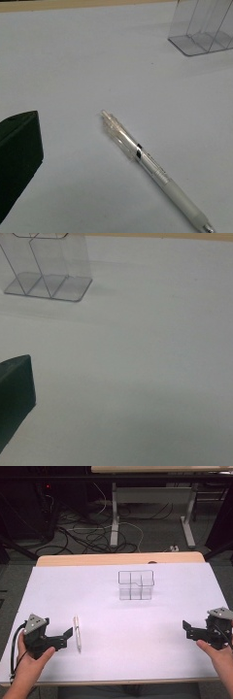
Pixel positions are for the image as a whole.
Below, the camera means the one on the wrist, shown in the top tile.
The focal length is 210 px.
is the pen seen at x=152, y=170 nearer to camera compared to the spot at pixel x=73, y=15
Yes
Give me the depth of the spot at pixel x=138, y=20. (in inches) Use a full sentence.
Relative to the camera, the spot at pixel x=138, y=20 sits at a depth of 15.0 inches.
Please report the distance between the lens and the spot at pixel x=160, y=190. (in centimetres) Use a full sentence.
In camera coordinates, the spot at pixel x=160, y=190 has a depth of 17.4 centimetres.
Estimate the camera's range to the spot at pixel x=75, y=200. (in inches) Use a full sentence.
The range from the camera to the spot at pixel x=75, y=200 is 6.5 inches.
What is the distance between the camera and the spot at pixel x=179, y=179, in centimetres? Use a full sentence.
Looking through the camera, the spot at pixel x=179, y=179 is about 18.2 centimetres away.
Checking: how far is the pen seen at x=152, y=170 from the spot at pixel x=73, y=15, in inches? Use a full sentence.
Measured point to point, the pen seen at x=152, y=170 and the spot at pixel x=73, y=15 are 12.2 inches apart.
